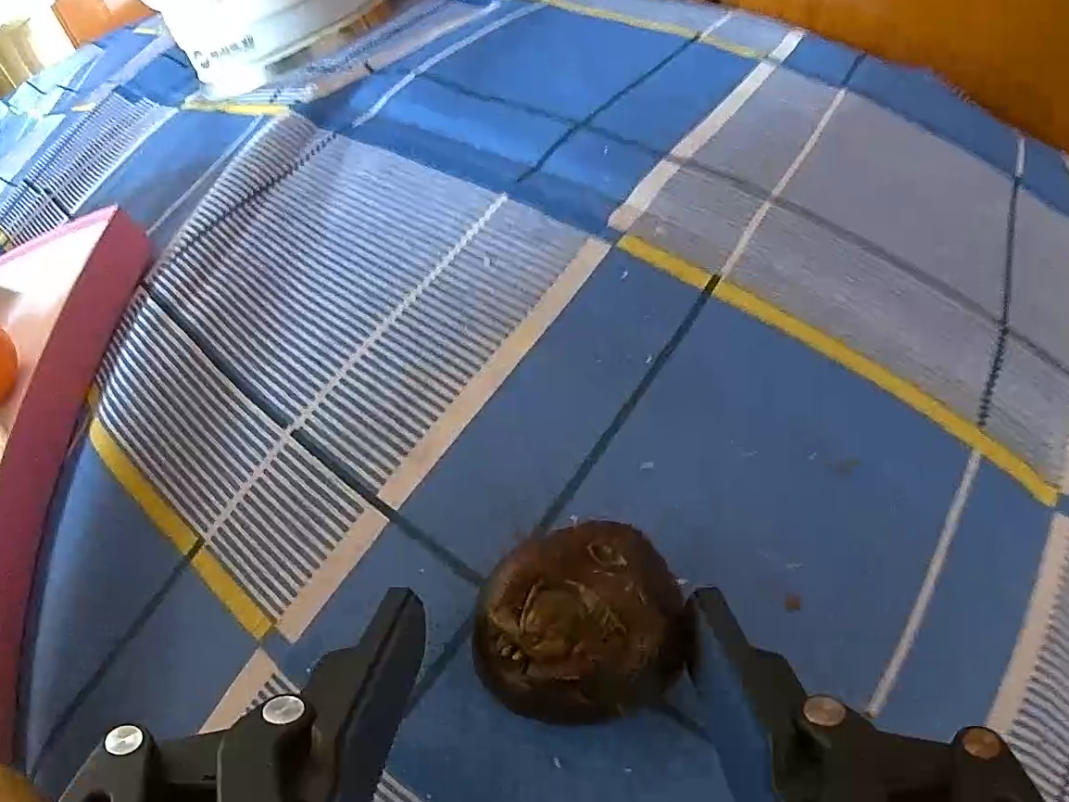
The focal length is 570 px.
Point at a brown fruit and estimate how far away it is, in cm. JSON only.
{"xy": [579, 620], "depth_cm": 10.5}
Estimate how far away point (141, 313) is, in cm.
16.3
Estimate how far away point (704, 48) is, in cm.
22.3
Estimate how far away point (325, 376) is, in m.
0.161
